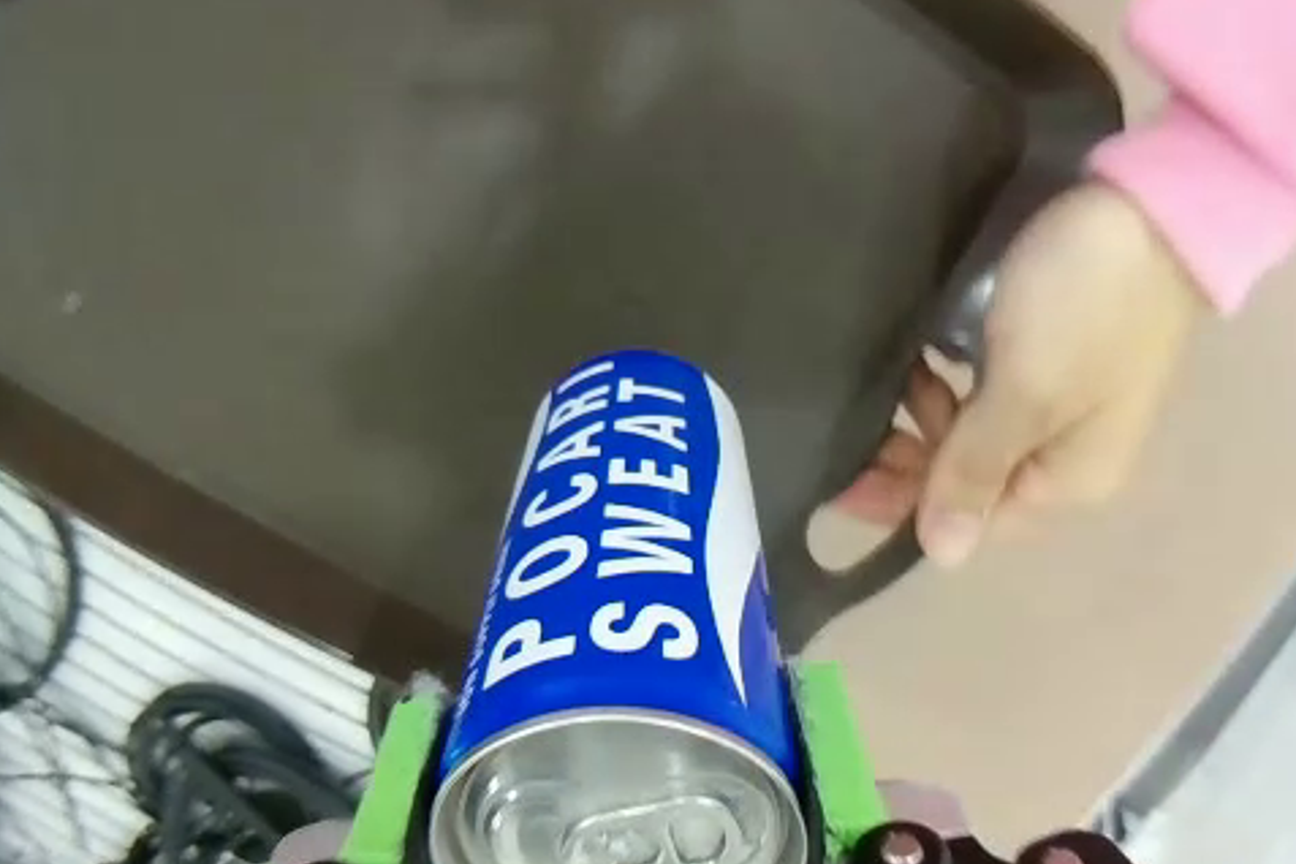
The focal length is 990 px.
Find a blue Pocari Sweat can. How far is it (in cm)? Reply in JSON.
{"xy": [612, 816], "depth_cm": 11.7}
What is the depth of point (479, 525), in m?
0.327
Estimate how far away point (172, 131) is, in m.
0.266
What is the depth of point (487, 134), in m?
0.284
